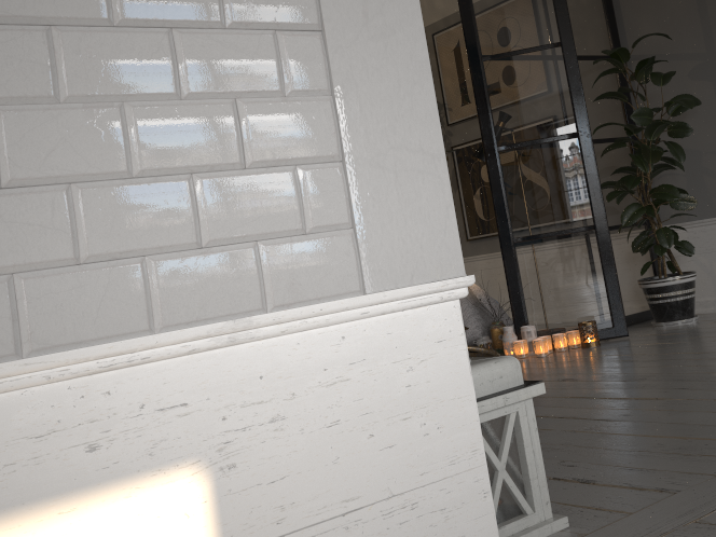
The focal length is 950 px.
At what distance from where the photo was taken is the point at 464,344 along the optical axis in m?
1.83

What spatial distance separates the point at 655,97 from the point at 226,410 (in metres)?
5.31

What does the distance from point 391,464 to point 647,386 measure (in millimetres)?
2340

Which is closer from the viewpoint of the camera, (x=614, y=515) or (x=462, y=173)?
(x=614, y=515)

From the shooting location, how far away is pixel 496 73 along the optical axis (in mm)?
5598

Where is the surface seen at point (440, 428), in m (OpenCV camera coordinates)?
(0.15, 0.29, 1.78)

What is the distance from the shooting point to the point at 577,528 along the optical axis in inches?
85.2

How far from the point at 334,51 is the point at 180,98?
31cm

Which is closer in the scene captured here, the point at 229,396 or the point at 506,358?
the point at 229,396

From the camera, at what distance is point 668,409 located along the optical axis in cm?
327

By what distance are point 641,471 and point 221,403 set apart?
140 cm

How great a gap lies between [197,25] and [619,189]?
4.63 m

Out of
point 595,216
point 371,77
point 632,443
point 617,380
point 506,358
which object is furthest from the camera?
point 595,216

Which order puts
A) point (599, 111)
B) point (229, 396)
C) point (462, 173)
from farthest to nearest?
1. point (462, 173)
2. point (599, 111)
3. point (229, 396)

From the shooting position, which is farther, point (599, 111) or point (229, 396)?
point (599, 111)

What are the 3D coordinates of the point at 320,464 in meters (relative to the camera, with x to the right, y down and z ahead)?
(-0.06, 0.32, 1.64)

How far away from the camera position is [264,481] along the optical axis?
158cm

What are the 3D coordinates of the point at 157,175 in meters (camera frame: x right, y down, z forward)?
(-0.31, -0.15, 1.51)

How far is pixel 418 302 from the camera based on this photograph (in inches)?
69.5

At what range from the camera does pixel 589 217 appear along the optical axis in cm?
551

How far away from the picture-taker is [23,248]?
138 centimetres

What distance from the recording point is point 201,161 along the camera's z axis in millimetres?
1540

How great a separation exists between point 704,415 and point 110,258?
225 cm
